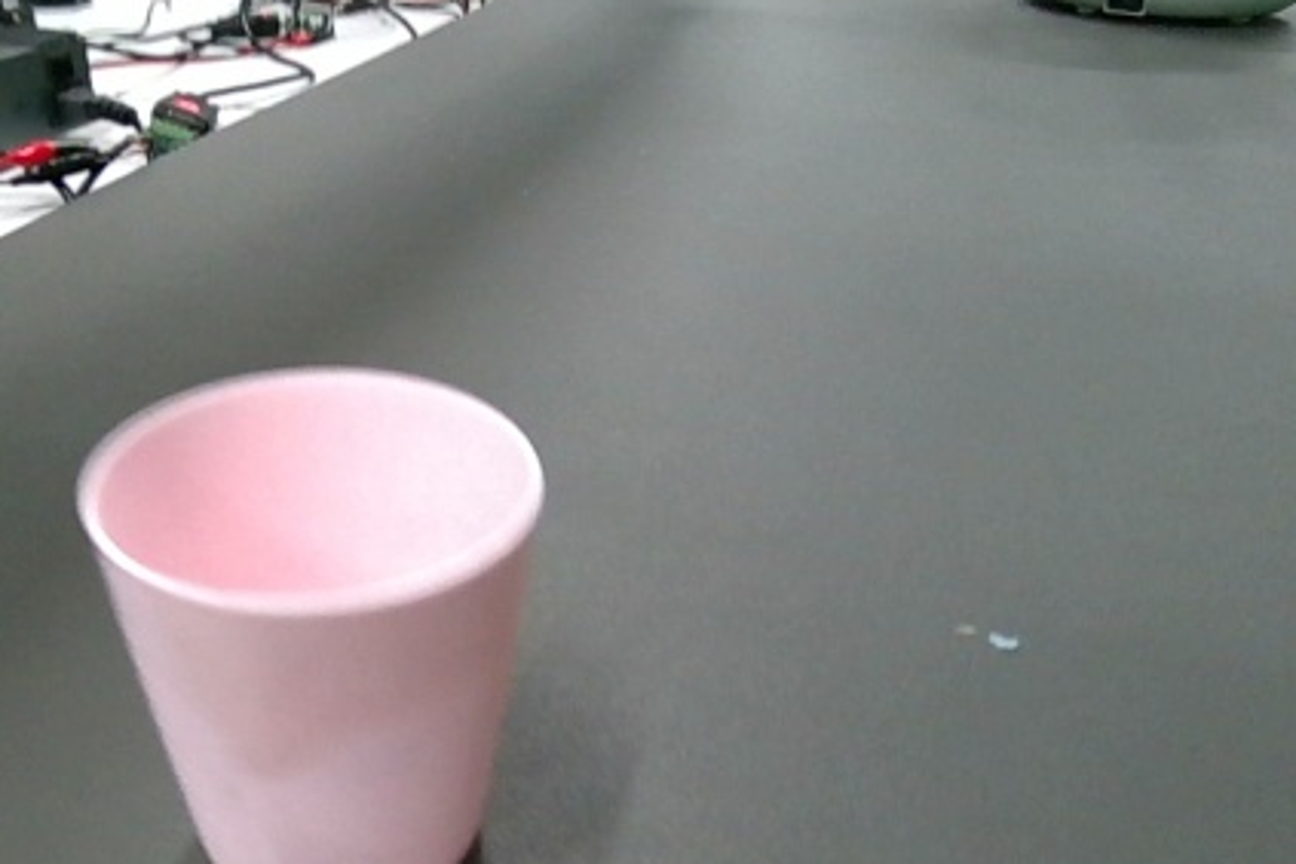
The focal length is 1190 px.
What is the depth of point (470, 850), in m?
0.237
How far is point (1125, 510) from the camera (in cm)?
34.7
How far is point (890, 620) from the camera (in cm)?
30.1
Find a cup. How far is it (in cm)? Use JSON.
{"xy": [307, 531], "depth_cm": 23.8}
